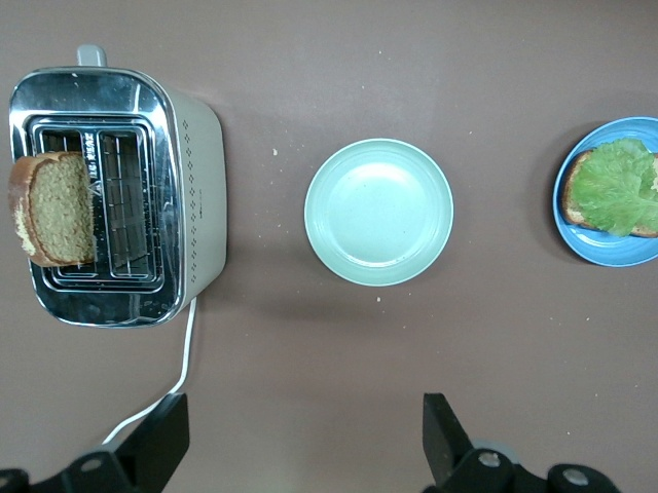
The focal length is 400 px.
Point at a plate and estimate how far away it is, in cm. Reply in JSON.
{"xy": [377, 210], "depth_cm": 55.0}
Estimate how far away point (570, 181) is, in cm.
52.4
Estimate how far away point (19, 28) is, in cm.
50.9
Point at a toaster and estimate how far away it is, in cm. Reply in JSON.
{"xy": [149, 143], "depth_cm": 36.1}
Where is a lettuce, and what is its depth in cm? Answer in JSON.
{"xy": [615, 197], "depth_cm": 50.7}
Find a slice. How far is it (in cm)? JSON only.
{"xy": [48, 184], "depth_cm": 34.8}
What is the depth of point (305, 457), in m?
0.638
